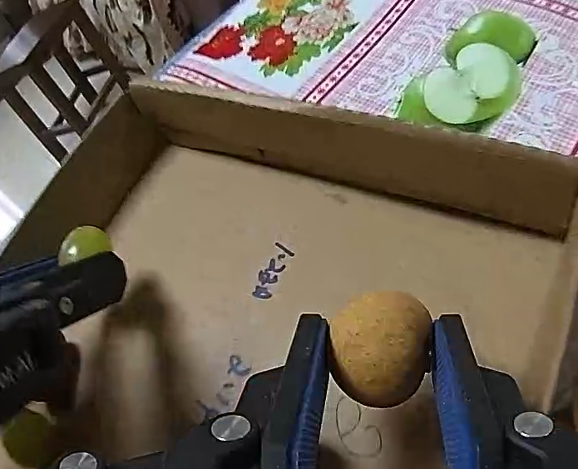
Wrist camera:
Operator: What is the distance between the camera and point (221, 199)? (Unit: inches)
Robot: about 8.6 inches
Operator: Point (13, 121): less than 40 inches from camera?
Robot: no
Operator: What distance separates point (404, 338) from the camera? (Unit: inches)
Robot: about 4.2 inches
